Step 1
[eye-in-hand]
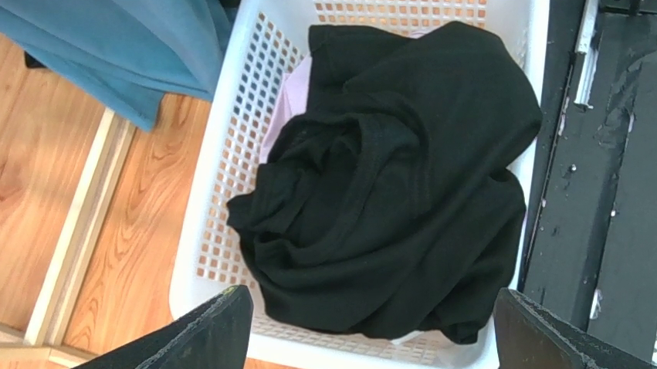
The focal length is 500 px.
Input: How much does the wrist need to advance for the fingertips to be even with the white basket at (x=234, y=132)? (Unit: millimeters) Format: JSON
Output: {"answer_mm": 276}
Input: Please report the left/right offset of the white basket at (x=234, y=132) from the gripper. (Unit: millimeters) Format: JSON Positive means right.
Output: {"right_mm": -127}
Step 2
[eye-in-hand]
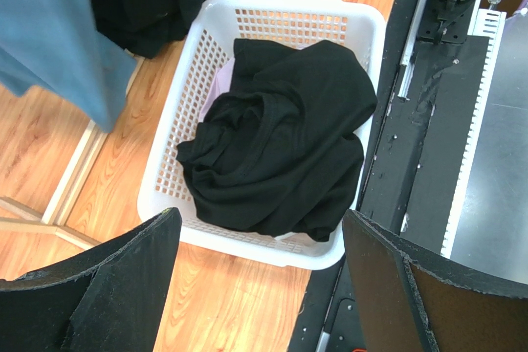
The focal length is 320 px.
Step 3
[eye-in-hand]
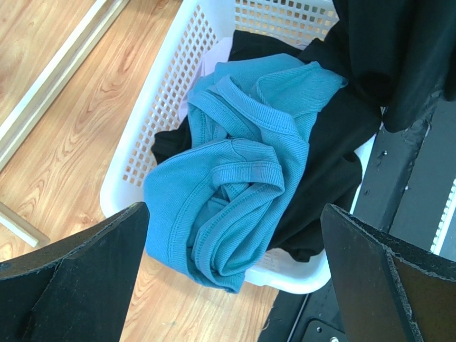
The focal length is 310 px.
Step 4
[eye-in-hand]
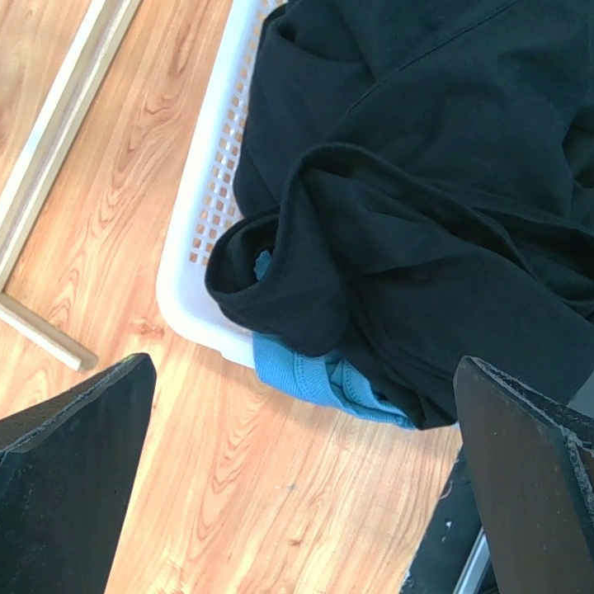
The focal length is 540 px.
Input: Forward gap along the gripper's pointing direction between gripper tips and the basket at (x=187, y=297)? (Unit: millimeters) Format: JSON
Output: {"answer_mm": 159}
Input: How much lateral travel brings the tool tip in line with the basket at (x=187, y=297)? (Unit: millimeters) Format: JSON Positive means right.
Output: {"right_mm": -83}
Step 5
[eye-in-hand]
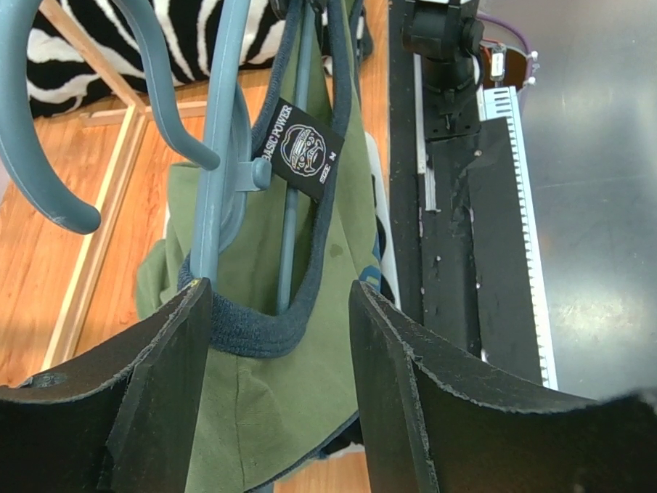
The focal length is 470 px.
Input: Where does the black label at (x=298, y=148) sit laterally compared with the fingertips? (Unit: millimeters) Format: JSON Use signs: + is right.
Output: {"right_mm": 7}
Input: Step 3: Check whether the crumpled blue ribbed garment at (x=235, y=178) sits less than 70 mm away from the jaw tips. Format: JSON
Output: {"answer": false}
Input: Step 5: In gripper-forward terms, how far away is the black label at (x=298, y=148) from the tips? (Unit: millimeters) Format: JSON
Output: {"answer_mm": 100}
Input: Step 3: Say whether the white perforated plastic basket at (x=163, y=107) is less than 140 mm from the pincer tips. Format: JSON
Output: {"answer": false}
